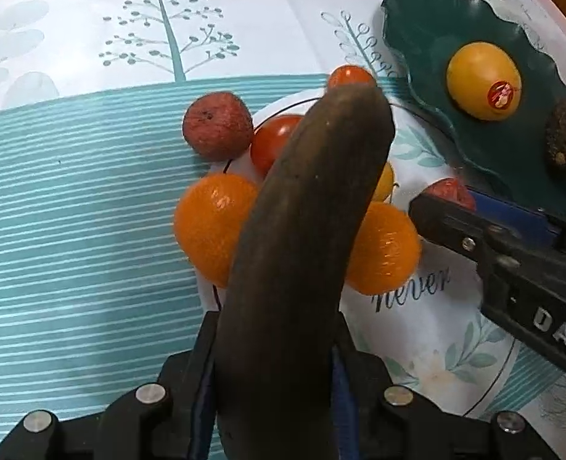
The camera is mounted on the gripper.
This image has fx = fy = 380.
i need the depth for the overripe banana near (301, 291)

I'd estimate 0.087 meters.

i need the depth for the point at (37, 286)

I'd estimate 0.136 meters.

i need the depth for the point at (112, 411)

I'd estimate 0.068 meters.

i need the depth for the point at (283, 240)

I'd estimate 0.086 meters.

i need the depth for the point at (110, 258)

I'd estimate 0.150 meters.

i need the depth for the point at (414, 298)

I'd estimate 0.181 meters.

